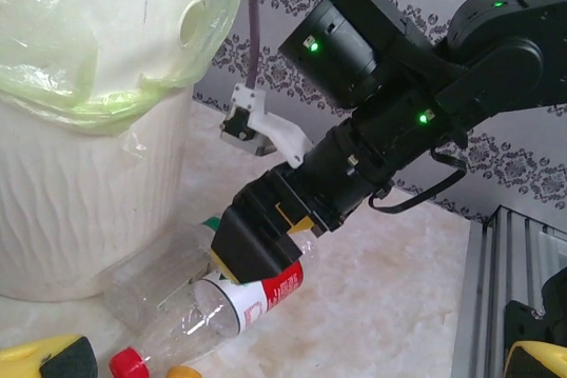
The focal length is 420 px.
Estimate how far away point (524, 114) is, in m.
0.590
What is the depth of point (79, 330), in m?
0.377
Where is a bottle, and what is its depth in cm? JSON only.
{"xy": [206, 315], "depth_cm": 38.3}
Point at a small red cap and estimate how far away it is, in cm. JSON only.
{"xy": [129, 370], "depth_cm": 31.7}
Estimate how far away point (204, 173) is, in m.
0.581
